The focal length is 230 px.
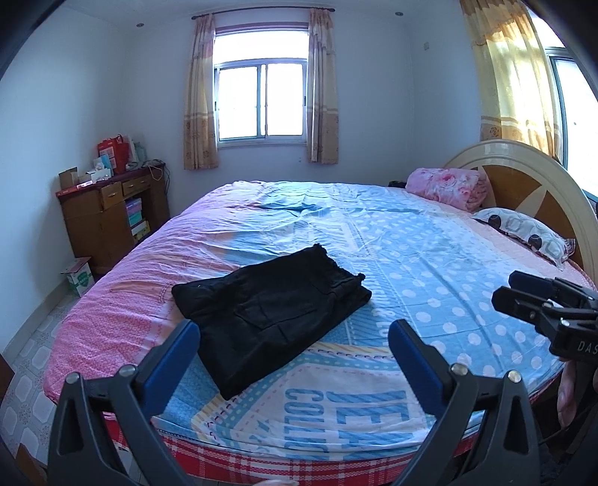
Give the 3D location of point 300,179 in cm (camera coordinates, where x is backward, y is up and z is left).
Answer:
(-231.7, 80.5, -8.9)

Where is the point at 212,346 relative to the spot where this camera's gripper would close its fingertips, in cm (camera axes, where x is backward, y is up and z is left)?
(-14.5, -8.6, 10.6)

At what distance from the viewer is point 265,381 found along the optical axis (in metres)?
0.27

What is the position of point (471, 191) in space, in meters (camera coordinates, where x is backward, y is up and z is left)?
(-1.056, 0.395, -1.107)

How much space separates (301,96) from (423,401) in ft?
8.61

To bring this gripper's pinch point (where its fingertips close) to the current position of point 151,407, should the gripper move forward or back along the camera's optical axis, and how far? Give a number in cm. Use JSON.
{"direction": "back", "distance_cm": 7.5}

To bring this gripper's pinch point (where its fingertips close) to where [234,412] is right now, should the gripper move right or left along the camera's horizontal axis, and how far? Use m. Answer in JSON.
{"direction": "left", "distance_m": 0.072}

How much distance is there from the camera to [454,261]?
53.7 cm

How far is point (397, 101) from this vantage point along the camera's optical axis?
1928 millimetres

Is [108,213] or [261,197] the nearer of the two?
[261,197]

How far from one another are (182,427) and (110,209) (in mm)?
1763

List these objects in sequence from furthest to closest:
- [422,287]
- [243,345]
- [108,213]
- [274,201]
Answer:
[108,213], [274,201], [422,287], [243,345]

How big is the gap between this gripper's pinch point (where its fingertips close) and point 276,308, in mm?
225

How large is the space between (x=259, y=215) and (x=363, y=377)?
0.66m

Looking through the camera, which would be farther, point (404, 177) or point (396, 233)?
point (404, 177)

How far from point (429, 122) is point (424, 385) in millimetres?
2599

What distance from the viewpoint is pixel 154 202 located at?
78.75 inches

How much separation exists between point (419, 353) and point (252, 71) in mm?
2746

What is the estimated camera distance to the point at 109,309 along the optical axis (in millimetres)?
326

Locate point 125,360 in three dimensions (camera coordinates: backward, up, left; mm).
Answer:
(-255, -161, 258)

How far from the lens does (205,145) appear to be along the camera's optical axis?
204.0 cm

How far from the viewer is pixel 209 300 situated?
338mm

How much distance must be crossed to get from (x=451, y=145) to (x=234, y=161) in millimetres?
2145

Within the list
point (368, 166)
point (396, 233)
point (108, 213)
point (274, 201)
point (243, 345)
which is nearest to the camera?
point (243, 345)

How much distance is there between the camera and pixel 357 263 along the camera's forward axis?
542mm

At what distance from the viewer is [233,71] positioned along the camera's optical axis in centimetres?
184.2

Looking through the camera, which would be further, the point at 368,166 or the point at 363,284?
the point at 368,166
